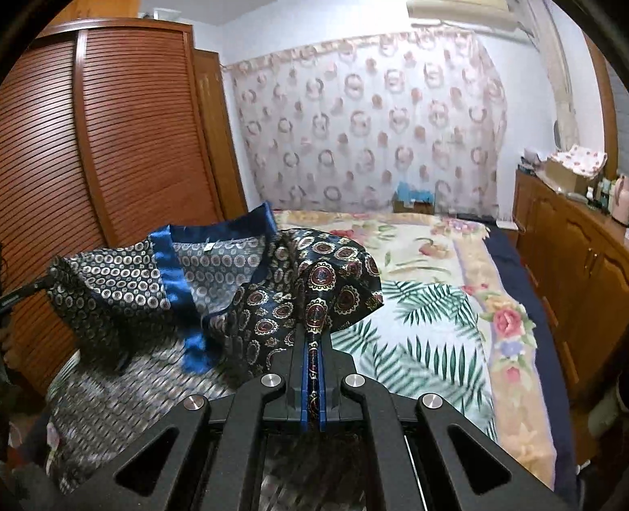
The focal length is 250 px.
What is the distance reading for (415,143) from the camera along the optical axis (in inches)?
65.70

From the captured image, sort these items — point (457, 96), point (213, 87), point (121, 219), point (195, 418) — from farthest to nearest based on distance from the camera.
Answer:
1. point (213, 87)
2. point (457, 96)
3. point (121, 219)
4. point (195, 418)

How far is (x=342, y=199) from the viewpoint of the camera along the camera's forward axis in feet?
6.795

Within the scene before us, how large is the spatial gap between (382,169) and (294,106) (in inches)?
34.02

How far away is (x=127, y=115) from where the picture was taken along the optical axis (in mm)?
735

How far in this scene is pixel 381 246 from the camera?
3.530 feet

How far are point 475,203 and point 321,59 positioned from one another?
1.617 m

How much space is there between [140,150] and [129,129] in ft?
0.380

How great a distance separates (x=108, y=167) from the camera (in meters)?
0.713

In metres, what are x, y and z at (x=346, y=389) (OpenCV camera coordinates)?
(0.010, 0.042, 0.072)

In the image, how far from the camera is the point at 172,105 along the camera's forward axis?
954mm

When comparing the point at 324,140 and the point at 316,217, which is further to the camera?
the point at 324,140

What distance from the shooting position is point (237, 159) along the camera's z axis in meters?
2.223

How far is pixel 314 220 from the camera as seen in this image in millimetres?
1391

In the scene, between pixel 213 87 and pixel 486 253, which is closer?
pixel 486 253

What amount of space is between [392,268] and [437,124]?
1.320 meters

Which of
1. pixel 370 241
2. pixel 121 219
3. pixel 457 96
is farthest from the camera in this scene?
pixel 457 96

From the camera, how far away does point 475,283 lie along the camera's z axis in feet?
2.525

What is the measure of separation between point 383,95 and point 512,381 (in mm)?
1877

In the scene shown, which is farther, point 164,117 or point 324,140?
point 324,140

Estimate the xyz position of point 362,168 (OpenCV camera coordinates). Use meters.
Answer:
(0.370, -0.678, 1.902)

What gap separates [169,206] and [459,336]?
1.206 metres

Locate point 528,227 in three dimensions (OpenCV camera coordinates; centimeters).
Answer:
(147.3, -21.5, 130.0)
